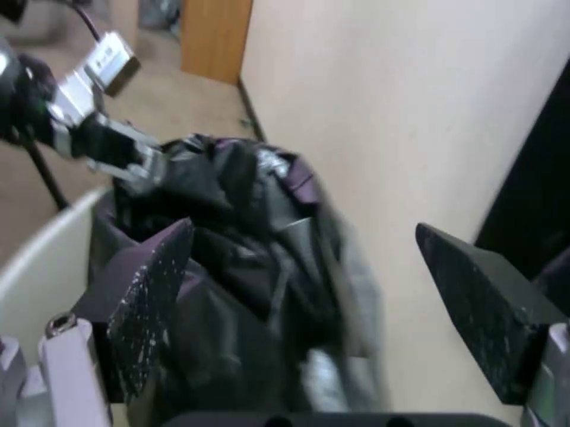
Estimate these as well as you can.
What's the depth to the spot at x=365, y=201?
Answer: I'd say 65.0 cm.
What's nearer the camera in this picture, the spot at x=231, y=40 or the spot at x=418, y=402?
Answer: Pretty sure it's the spot at x=418, y=402.
At what distance from the camera does the spot at x=31, y=235 appear?
Answer: Around 66.1 cm.
